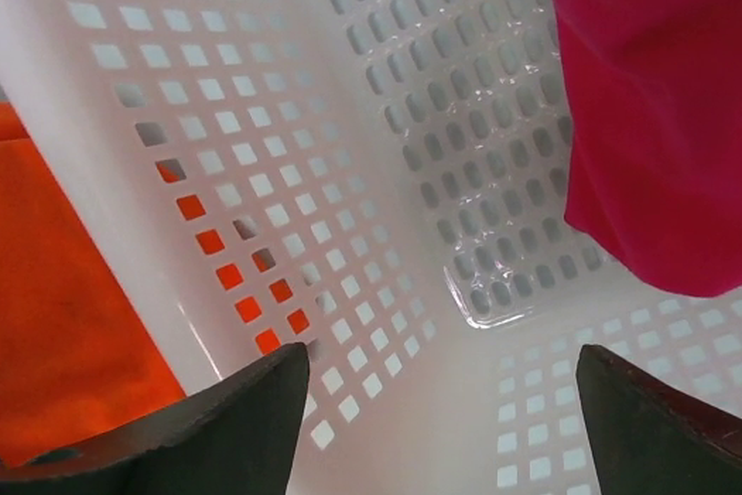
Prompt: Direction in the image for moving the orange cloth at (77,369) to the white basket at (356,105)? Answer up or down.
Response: Up

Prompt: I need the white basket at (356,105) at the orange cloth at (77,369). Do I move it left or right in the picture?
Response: Left

